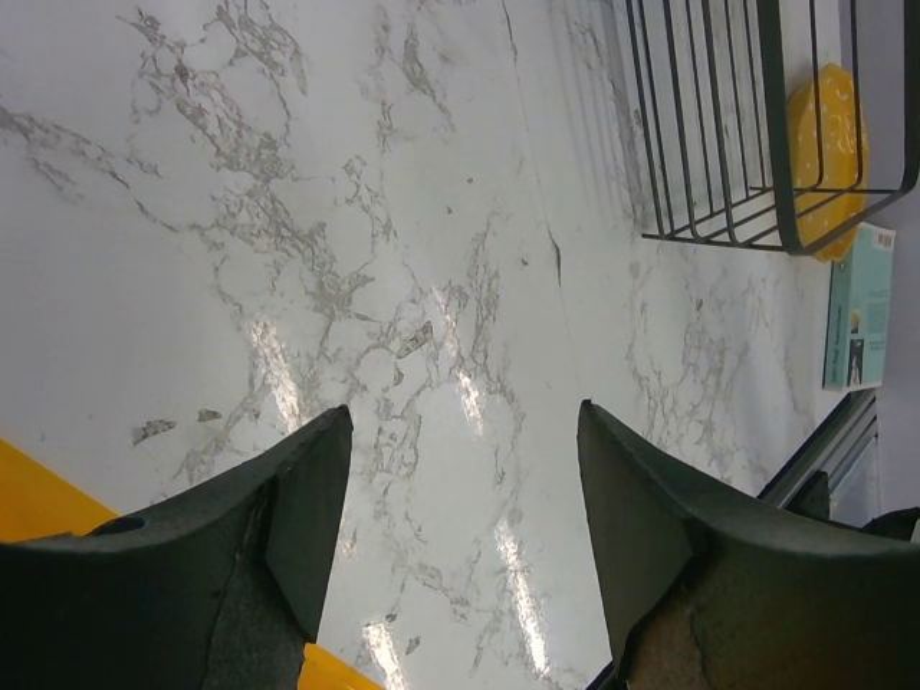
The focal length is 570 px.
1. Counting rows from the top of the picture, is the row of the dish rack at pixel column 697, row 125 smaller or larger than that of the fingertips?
smaller
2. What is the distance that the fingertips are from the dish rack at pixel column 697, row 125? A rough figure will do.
402 millimeters
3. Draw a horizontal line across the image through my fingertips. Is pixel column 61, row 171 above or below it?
above
